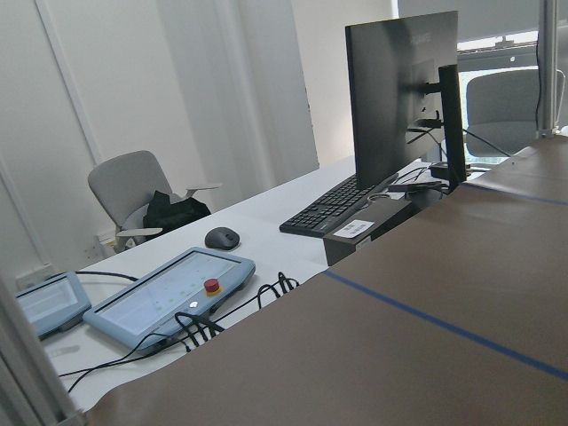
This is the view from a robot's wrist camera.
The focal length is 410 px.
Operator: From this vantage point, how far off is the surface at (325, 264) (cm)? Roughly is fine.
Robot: Estimated at 84 cm.
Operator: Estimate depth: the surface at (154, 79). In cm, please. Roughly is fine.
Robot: 219 cm or so.
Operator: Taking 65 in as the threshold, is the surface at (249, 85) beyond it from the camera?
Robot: yes
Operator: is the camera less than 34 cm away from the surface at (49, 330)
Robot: no
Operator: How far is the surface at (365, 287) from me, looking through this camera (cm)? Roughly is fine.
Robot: 58 cm from the camera.
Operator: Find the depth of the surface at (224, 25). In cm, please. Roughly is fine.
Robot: Around 211 cm.
